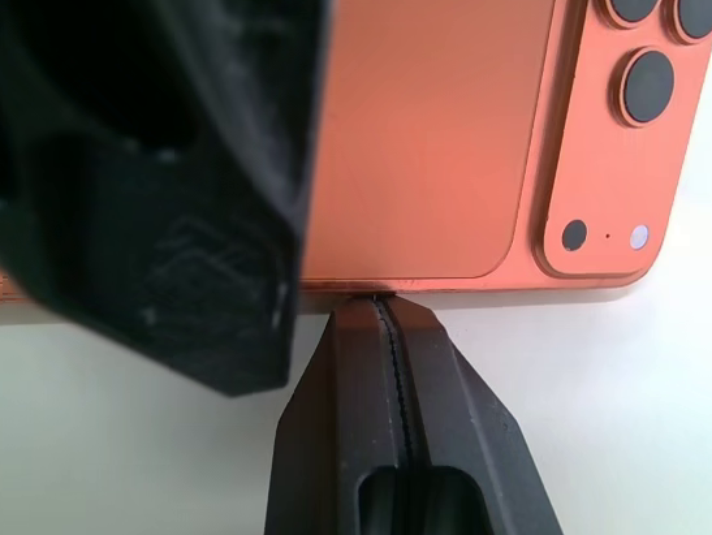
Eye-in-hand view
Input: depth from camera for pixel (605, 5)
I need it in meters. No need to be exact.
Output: 0.09 m
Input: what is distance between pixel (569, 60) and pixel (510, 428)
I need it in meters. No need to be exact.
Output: 0.07 m
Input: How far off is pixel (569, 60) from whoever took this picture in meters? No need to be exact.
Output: 0.10 m
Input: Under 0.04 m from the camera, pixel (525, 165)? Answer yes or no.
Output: no
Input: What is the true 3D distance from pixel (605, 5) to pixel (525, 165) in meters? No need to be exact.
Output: 0.03 m
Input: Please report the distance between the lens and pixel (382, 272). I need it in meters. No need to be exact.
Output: 0.09 m
